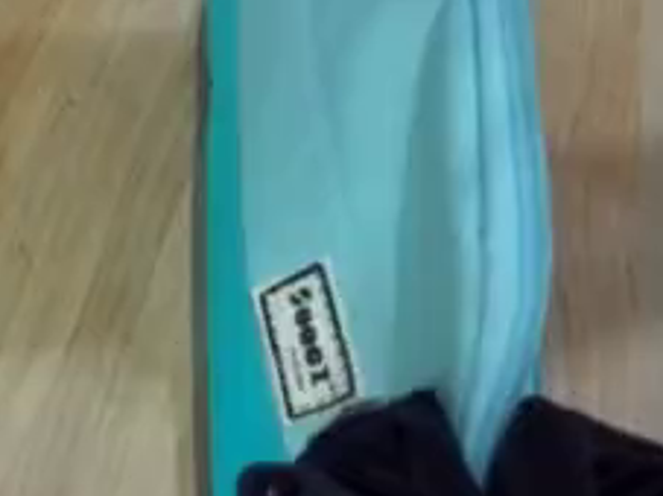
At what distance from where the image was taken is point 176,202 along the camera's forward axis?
0.989ft

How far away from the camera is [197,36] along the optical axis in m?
0.345

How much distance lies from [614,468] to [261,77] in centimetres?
11.3

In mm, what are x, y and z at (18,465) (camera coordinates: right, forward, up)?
(-73, 241, -51)

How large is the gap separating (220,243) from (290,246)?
33 mm

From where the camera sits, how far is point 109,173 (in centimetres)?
30.2

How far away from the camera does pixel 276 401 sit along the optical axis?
209mm

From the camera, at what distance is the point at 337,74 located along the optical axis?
223mm

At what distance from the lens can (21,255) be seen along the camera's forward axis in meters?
0.277

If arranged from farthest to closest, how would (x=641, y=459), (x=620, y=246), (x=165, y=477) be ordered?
(x=620, y=246)
(x=165, y=477)
(x=641, y=459)

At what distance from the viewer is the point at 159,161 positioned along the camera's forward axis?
30.9cm

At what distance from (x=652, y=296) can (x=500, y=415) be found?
15.6 cm

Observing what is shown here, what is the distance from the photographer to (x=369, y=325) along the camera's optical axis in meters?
0.205

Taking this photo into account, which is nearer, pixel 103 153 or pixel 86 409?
pixel 86 409

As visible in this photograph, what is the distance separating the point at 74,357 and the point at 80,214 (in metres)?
0.047

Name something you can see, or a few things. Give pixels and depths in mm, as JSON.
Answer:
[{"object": "bag", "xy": [369, 188], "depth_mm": 212}]

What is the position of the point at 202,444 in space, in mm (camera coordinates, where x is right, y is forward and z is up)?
(-32, 256, -48)
